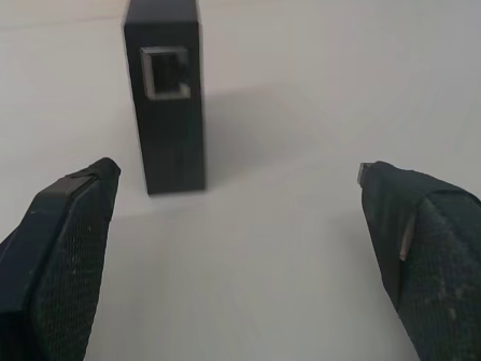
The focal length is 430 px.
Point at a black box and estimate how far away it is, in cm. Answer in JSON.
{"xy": [161, 24], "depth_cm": 10.5}
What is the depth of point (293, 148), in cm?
14.9
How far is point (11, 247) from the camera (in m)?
0.065
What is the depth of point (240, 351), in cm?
9.2
